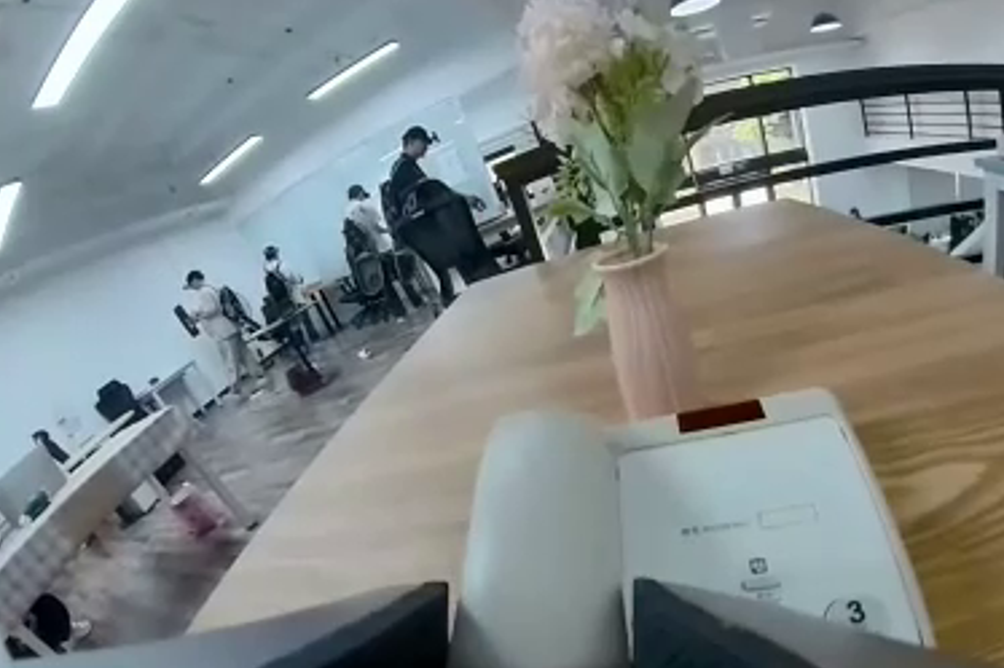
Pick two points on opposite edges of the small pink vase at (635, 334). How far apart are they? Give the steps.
Actual size ≈ 4.6 cm
Opposite edges: (609, 340), (683, 325)
Apparent size = √((683 − 609)² + (340 − 325)²) = 76 px
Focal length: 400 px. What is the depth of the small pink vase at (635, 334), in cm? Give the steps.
Distance = focal length × actual size / apparent size = 400 × 4.6 / 76 = 24.2 cm
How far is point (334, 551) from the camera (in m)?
0.296
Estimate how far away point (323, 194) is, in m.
4.801
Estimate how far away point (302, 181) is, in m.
4.693
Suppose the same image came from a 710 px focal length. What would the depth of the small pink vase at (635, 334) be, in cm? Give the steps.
Distance = focal length × actual size / apparent size = 710 × 4.6 / 76 = 43.0 cm
